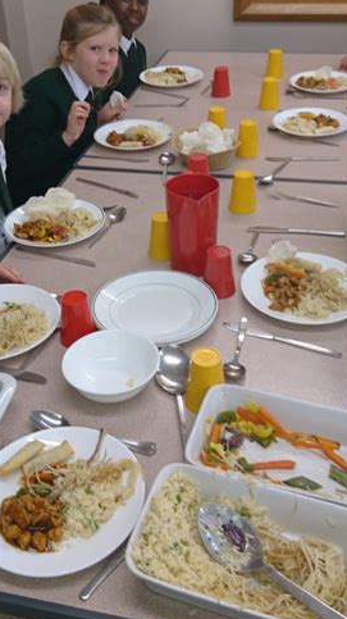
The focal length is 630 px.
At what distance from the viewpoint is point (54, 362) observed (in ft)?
4.43

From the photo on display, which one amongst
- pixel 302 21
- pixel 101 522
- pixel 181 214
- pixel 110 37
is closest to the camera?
pixel 101 522

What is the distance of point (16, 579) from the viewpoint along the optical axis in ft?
3.08

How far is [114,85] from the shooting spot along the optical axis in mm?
3174

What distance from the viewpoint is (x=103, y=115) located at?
2646 millimetres

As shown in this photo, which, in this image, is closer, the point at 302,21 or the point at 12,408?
the point at 12,408

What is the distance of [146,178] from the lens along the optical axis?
2.15 meters

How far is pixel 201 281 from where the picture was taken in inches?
60.1

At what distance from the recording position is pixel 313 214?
188 centimetres

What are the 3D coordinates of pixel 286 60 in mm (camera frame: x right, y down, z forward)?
(601, -1326, 3297)

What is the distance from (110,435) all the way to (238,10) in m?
3.27

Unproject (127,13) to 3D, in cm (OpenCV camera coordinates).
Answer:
(-25, -158, 325)

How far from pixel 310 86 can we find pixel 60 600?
254 cm

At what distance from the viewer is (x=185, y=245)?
1.57m

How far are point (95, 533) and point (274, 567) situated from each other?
0.27 metres

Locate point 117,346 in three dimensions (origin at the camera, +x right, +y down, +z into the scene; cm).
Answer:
(-12, 8, 131)

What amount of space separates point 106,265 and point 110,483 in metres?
0.76

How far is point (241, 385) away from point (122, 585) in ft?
1.54

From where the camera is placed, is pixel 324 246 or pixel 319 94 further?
pixel 319 94

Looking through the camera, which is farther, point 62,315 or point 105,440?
point 62,315

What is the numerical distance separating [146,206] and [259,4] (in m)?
2.34

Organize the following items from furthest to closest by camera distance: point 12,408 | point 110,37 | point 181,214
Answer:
1. point 110,37
2. point 181,214
3. point 12,408

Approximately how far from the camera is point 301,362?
133cm
